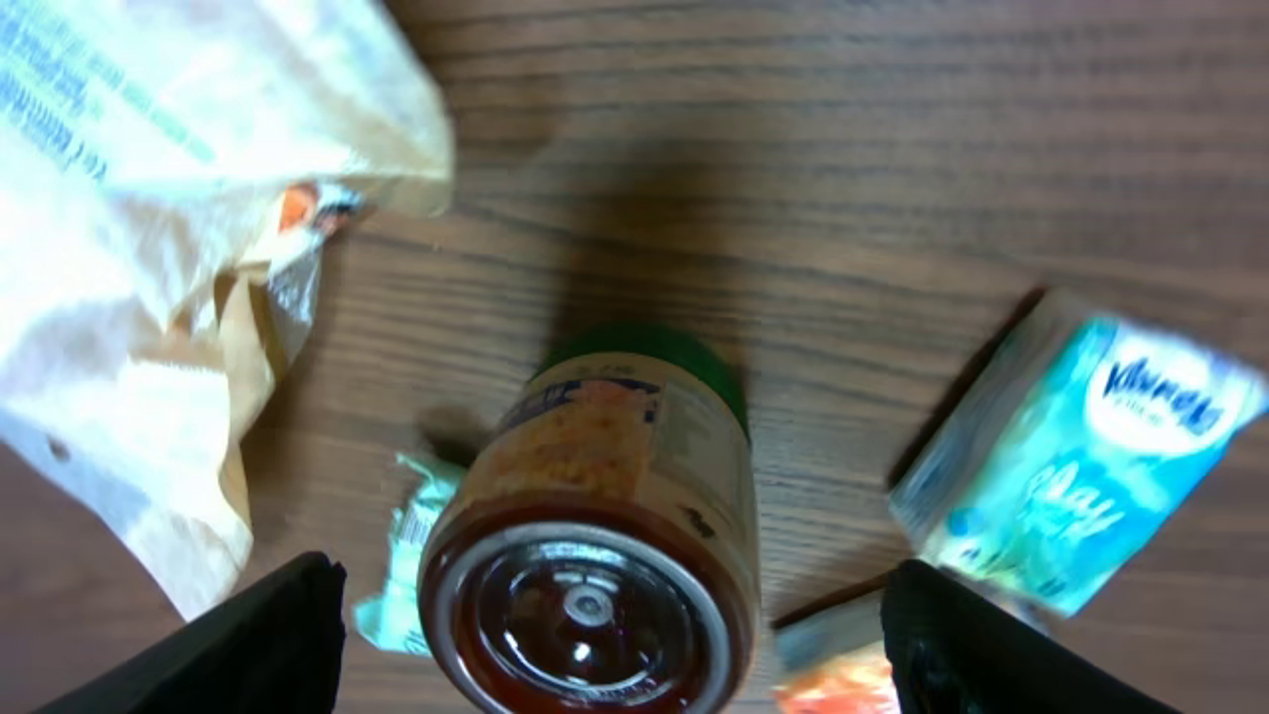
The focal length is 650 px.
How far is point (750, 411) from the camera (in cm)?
18.8
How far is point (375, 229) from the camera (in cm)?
18.2
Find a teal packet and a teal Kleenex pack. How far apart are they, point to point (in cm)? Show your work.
Teal packet: at (385, 613), depth: about 21.0 cm
Teal Kleenex pack: at (1077, 445), depth: about 15.0 cm
Offset in the image plane: about 19.6 cm
Depth offset = 21.0 - 15.0 = 6.0 cm
Distance = sqrt(offset in the image plane^2 + depth offset^2) = sqrt(19.6^2 + 6.0^2) = 20.5 cm
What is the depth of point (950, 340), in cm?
17.2
